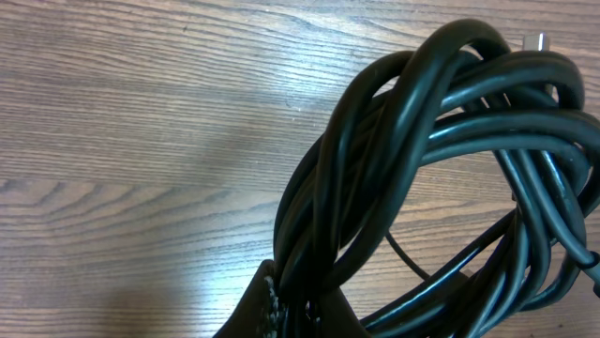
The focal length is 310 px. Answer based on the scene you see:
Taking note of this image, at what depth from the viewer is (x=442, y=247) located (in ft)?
1.070

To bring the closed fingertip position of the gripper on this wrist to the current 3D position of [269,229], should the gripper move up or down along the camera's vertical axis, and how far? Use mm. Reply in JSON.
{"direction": "down", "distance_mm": 24}

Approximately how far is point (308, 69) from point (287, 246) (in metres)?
0.219

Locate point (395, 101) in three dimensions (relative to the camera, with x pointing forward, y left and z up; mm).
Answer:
(66, -20, 15)

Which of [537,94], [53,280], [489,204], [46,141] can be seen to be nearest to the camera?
[537,94]

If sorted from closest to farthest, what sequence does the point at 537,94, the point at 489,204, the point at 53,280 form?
the point at 537,94 < the point at 53,280 < the point at 489,204

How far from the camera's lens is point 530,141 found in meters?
0.081

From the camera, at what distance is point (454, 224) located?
1.059 ft

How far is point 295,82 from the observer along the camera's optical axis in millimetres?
273

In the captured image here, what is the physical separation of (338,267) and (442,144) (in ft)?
0.134

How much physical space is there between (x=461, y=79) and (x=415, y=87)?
0.016 metres

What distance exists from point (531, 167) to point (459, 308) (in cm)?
5.7

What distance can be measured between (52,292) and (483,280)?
0.351 meters

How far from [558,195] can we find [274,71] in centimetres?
22.6

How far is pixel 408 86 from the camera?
65 millimetres

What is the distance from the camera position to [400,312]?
113 mm

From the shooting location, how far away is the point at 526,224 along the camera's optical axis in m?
0.093

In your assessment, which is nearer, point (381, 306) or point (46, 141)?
point (46, 141)

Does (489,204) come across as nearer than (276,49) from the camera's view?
No

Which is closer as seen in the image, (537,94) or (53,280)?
(537,94)

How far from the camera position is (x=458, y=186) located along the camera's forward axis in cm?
31.5

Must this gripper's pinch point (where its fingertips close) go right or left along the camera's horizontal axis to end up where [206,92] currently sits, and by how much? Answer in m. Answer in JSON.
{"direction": "left", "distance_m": 0.081}

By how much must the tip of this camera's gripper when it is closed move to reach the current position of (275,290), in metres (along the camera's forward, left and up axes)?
(-0.018, 0.006, 0.003)

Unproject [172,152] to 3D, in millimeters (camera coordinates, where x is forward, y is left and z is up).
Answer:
(271, 114, 15)

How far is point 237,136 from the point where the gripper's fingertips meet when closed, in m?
0.199

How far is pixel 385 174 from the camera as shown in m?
0.069

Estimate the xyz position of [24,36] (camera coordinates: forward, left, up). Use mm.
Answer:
(239, 218, 105)
